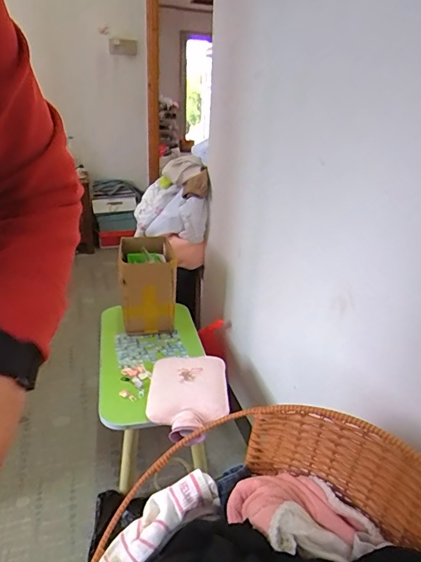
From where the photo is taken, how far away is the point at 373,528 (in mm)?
525

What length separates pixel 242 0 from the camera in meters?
1.035

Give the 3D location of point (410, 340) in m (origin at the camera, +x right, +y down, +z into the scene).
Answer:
(0.276, 0.082, 0.579)

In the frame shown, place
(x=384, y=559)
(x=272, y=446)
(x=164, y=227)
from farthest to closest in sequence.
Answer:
(x=164, y=227), (x=272, y=446), (x=384, y=559)

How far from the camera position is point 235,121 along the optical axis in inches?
44.92

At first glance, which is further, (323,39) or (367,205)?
(323,39)

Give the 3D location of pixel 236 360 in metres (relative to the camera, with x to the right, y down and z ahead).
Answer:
(0.079, 0.239, 1.261)

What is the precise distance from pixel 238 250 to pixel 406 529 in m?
0.789

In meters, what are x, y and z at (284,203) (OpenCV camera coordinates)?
(0.151, -0.158, 0.862)

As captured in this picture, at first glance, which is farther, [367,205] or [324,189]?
[324,189]

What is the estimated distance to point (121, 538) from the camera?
1.911 ft

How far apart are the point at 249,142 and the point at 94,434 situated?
3.136ft

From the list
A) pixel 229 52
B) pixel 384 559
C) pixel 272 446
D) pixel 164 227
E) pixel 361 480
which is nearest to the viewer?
pixel 384 559

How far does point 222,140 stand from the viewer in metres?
1.253

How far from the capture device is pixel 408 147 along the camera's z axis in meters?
0.326

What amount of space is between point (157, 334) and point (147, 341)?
0.041m

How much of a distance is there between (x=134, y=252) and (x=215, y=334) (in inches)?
14.70

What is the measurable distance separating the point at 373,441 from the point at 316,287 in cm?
34.3

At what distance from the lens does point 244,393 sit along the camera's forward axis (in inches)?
48.07

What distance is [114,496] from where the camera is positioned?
1.011 meters

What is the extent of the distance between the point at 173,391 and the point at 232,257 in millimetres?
423

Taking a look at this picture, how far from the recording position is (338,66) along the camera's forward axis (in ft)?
1.964

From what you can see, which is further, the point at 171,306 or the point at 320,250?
the point at 171,306
